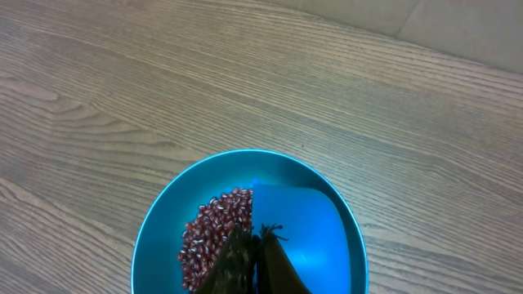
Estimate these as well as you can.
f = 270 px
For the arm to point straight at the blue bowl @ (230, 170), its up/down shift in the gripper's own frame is 46 mm down.
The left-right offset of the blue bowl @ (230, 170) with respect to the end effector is 27 mm to the left.
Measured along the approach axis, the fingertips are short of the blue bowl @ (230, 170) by 133 mm.
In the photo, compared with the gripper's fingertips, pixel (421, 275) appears lower.
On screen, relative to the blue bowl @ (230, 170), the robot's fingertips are lower.
